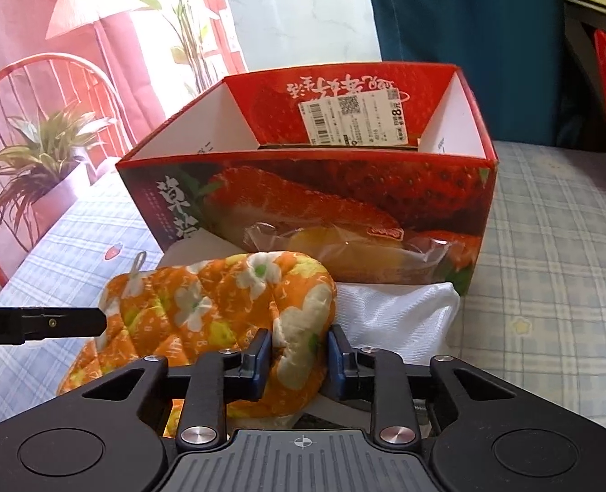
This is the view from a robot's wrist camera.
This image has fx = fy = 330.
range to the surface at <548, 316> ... 8.7 inches.
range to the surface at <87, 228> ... 17.8 inches.
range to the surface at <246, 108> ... 17.3 inches.
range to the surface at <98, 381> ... 2.7 inches.
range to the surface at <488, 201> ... 7.4 inches.
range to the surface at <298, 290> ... 5.6 inches.
